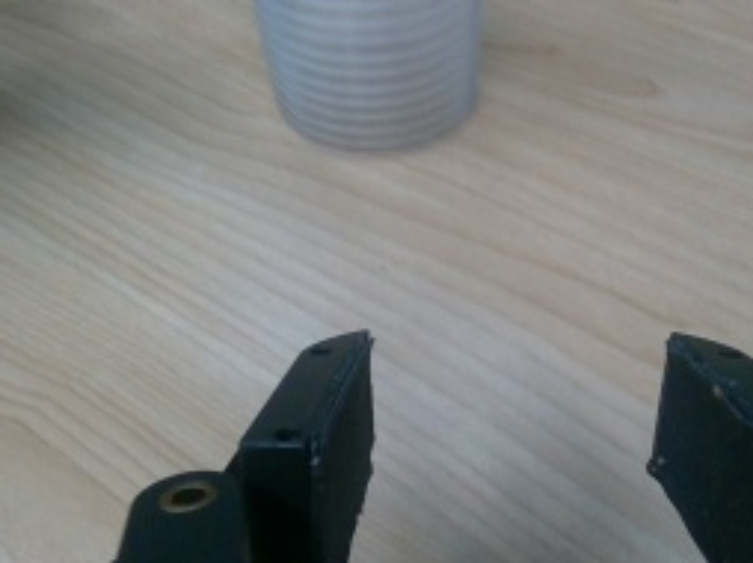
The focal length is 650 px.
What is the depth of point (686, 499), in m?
0.093
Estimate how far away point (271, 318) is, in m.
0.174
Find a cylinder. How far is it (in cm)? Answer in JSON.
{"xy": [372, 72], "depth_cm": 18.7}
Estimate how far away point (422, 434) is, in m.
0.156
